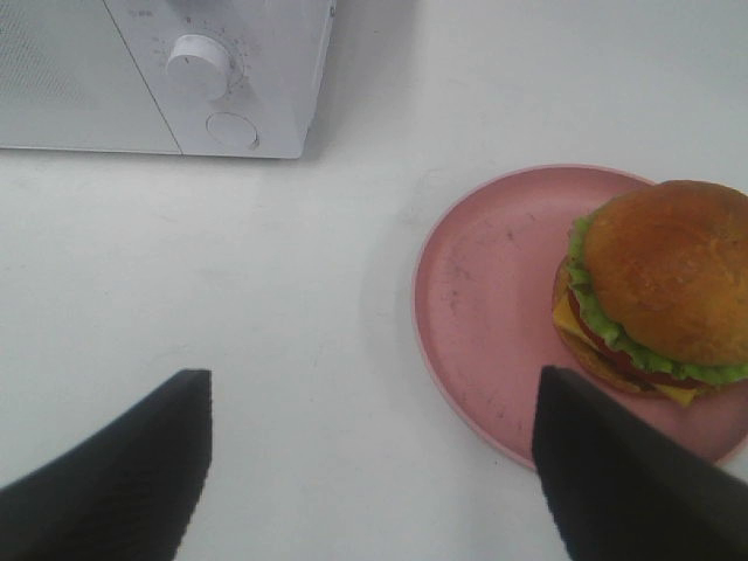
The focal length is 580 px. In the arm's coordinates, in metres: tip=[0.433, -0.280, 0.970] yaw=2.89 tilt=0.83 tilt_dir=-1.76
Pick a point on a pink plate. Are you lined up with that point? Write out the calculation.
Pink plate: at (491, 293)
Going straight down, the gripper lands at: (389, 497)
Gap right in the picture ≈ 0.069 m
Gap up in the picture ≈ 0.124 m
Picture right, in the arm's axes = (cos(yaw), sin(yaw)) = (cos(2.89), sin(2.89)) = (-0.969, 0.249)
Picture up, in the arm's axes = (-sin(yaw), cos(yaw)) = (-0.249, -0.969)
Move = gap right × picture right + gap up × picture up = 0.069 × (-0.969, 0.249) + 0.124 × (-0.249, -0.969) = (-0.098, -0.103) m
Target = tip + move = (0.433, -0.280) + (-0.098, -0.103) = (0.335, -0.383) m
Length of the move = √((-0.098)² + (-0.103)²) = 0.142 m
Lined up (within 0.02 m)? 0.142 ≥ 0.02, so no
